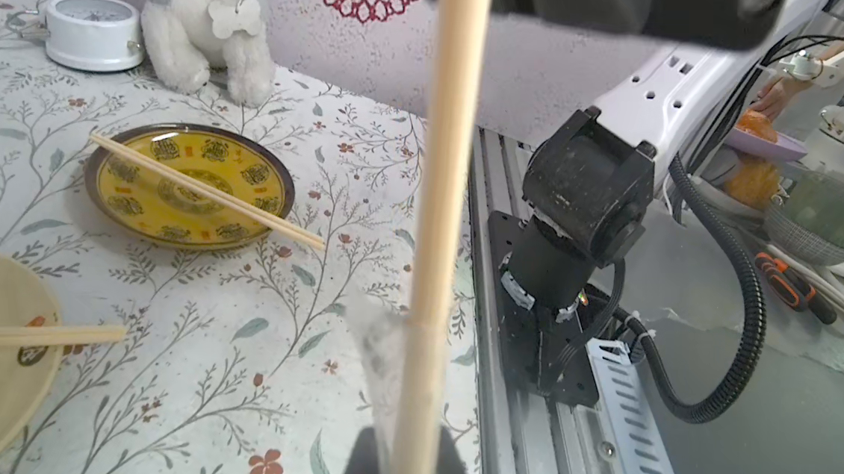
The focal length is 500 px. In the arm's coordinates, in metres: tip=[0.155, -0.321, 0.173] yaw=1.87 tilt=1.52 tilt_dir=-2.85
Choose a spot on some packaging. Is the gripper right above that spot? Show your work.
Packaging: pixel (379, 376)
Spot straight below the gripper: below the image
Gap right in the image ≈ -0.013 m
Gap up in the image ≈ -0.004 m
Image right, in the arm's axes = (cos(yaw), sin(yaw)) = (cos(1.87), sin(1.87)) = (-0.295, 0.956)
Image up, in the arm's axes = (-sin(yaw), cos(yaw)) = (-0.956, -0.295)
Move = gap right × image right + gap up × image up = -0.013 × (-0.295, 0.956) + (-0.004) × (-0.956, -0.295) = (0.008, -0.011) m
New position = tip + move = (0.155, -0.321) + (0.008, -0.011) = (0.163, -0.332) m
Length of the move = √(0.008² + (-0.011)²) = 0.014 m
Lined up (within 0.02 m)? 0.014 < 0.02, so yes
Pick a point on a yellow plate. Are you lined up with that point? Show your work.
Yellow plate: pixel (189, 202)
Spot straight below the gripper: below the image
Gap right in the image ≈ -0.131 m
Gap up in the image ≈ 0.275 m
Image right, in the arm's axes = (cos(yaw), sin(yaw)) = (cos(1.87), sin(1.87)) = (-0.295, 0.956)
Image up, in the arm's axes = (-sin(yaw), cos(yaw)) = (-0.956, -0.295)
Move = gap right × image right + gap up × image up = -0.131 × (-0.295, 0.956) + 0.275 × (-0.956, -0.295) = (-0.224, -0.206) m
New position = tip + move = (0.155, -0.321) + (-0.224, -0.206) = (-0.069, -0.527) m
Length of the move = √((-0.224)² + (-0.206)²) = 0.304 m
Lined up (within 0.02 m)? 0.304 ≥ 0.02, so no
